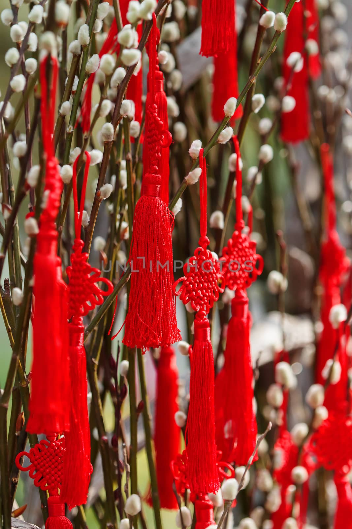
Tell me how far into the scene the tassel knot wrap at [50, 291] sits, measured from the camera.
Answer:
about 40 centimeters
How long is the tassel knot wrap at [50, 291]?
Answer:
about 20 centimeters
